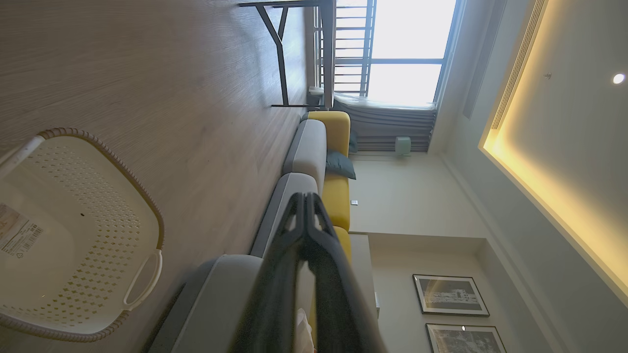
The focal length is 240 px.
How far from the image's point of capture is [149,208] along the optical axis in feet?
1.494

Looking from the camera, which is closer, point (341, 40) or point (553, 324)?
point (553, 324)

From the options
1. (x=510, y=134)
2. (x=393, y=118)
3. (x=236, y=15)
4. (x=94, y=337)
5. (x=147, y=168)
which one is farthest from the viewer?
(x=393, y=118)

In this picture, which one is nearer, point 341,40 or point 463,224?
point 463,224

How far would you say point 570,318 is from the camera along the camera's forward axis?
72.91 inches

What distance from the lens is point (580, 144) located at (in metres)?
1.900

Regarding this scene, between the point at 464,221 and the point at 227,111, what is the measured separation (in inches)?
122.11

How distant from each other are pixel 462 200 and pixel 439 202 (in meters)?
0.359

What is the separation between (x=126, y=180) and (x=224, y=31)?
88.5cm

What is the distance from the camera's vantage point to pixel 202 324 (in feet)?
1.999

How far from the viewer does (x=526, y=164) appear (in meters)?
2.507

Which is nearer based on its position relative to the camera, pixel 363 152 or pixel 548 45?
pixel 548 45

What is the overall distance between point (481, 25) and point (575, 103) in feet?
5.833

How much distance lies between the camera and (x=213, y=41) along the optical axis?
37.28 inches

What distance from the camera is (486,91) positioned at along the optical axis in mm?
3157

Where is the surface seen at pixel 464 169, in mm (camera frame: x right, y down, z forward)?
(2314, 16, 3575)

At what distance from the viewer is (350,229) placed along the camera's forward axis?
2776mm

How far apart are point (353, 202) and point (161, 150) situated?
2716 millimetres

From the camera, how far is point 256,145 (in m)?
1.487

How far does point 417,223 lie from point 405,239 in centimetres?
27.2

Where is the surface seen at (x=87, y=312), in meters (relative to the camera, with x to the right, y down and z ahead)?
(-0.368, 0.237, 0.376)

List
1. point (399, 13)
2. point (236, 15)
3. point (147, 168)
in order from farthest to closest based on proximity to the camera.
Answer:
point (399, 13) > point (236, 15) > point (147, 168)

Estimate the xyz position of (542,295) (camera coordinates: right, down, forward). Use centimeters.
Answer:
(219.3, 120.9, 215.2)
